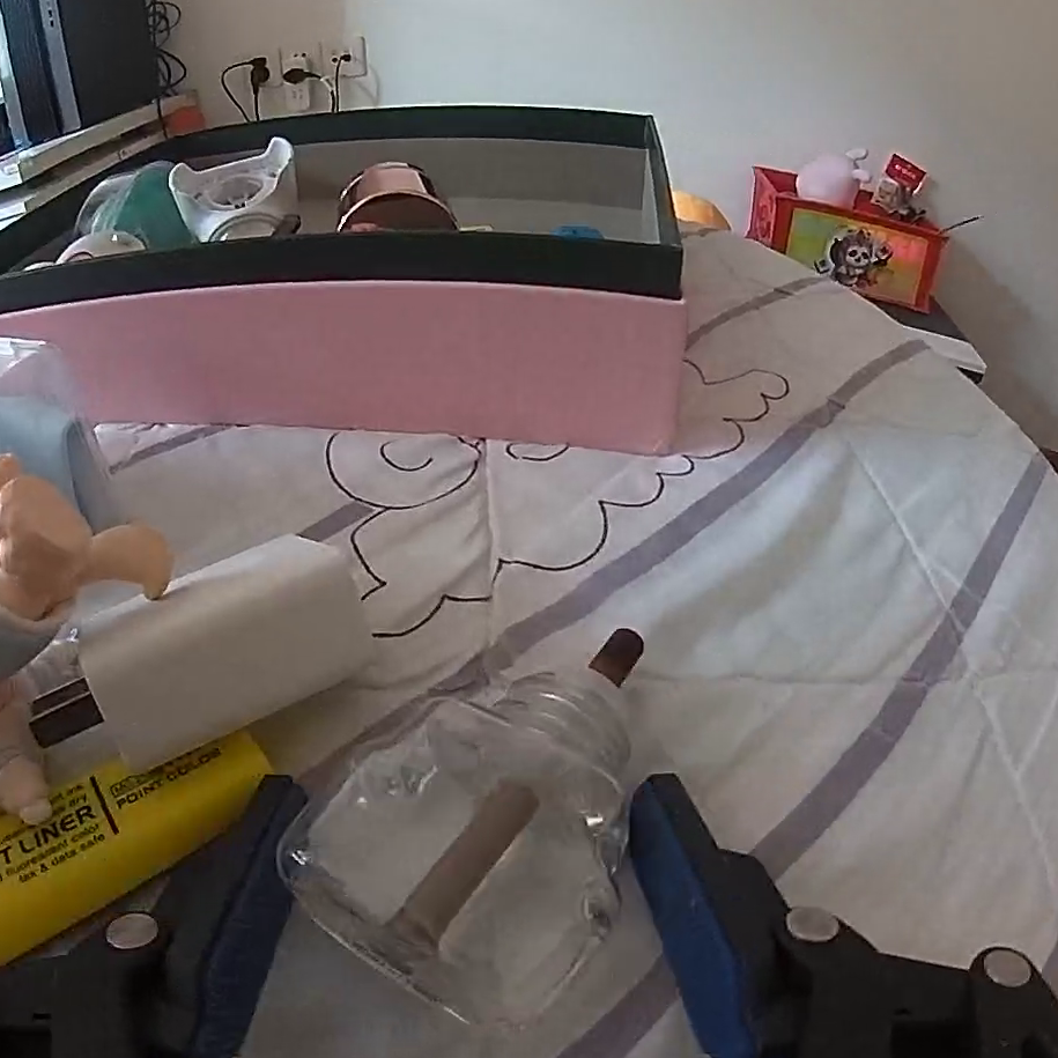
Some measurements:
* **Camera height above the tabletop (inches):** 4
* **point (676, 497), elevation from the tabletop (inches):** 0
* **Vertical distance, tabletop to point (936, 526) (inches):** 0
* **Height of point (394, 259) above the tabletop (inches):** 2
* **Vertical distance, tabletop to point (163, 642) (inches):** 1
